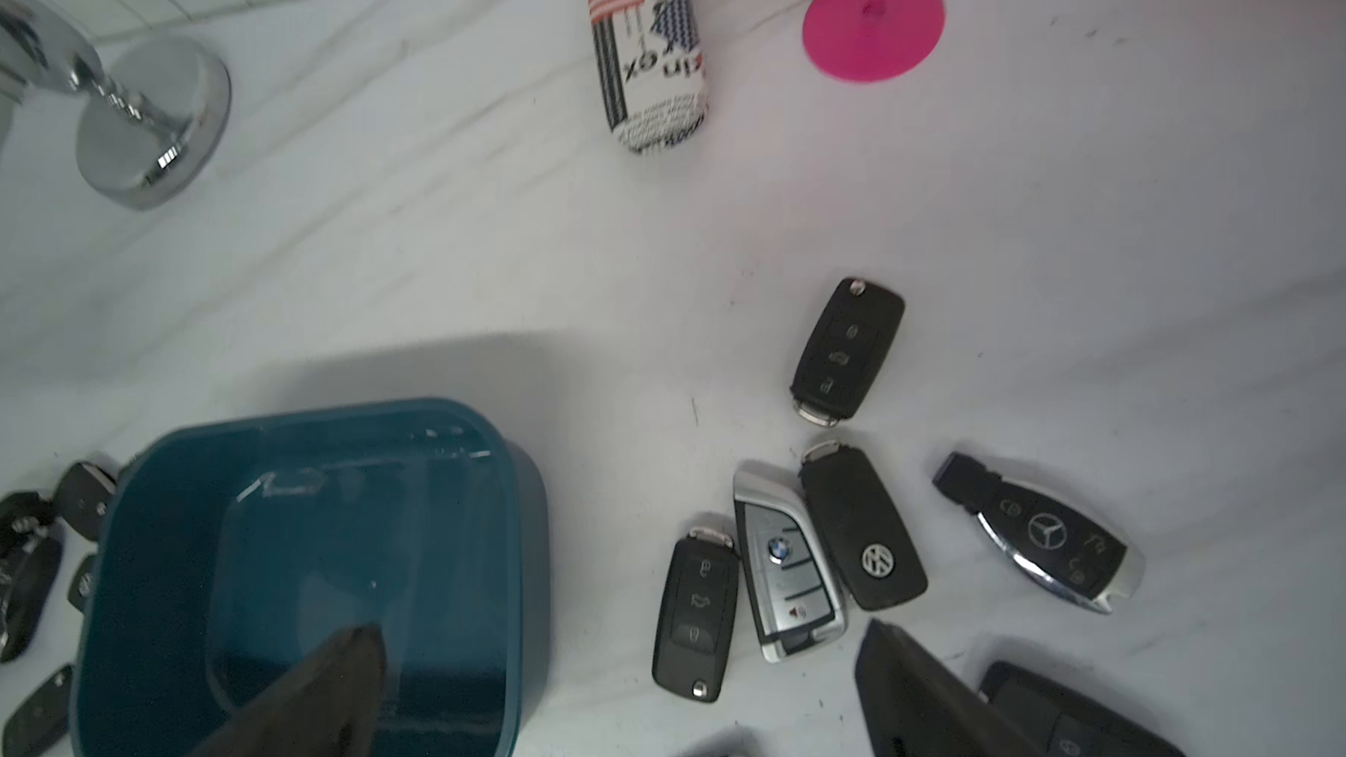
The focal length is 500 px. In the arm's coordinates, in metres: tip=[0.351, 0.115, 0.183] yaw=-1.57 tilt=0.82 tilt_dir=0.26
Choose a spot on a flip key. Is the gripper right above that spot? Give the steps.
Flip key: at (694, 610)
Where the gripper would land: (710, 590)
Gap right in the image ≈ -0.008 m
Gap up in the image ≈ -0.008 m
Image right, in the arm's axes = (cos(yaw), sin(yaw)) = (cos(-1.57), sin(-1.57)) = (0.001, -1.000)
Image up, in the arm's axes = (-sin(yaw), cos(yaw)) = (1.000, 0.001)
Move = gap right × image right + gap up × image up = -0.008 × (0.001, -1.000) + (-0.008) × (1.000, 0.001) = (-0.008, 0.008) m
New position = tip + move = (0.351, 0.115) + (-0.008, 0.008) = (0.343, 0.123) m
Distance to move = √((-0.008)² + 0.008²) = 0.011 m
Lined up (within 0.02 m)? 0.011 < 0.02, so yes
